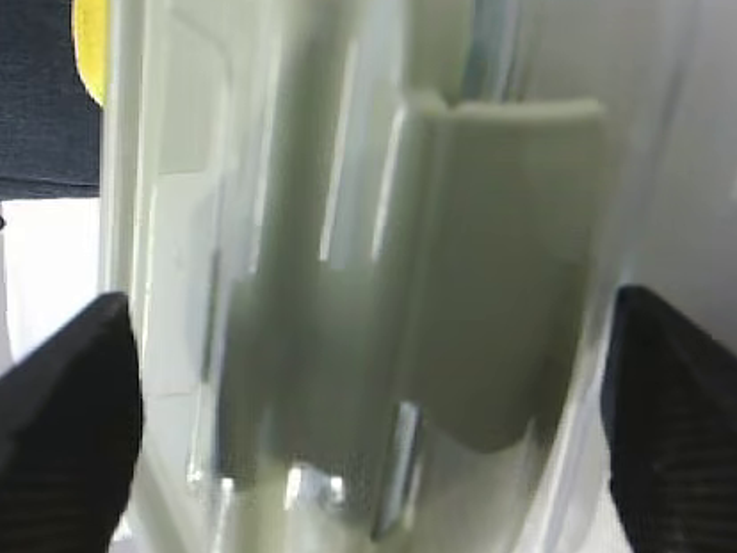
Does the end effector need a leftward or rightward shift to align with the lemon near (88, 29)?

The lateral correction needed for the lemon near (88, 29) is to the left.

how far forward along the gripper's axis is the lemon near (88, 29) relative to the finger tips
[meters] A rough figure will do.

The axial distance from the jaws to the lemon near (88, 29) is 0.15 m.

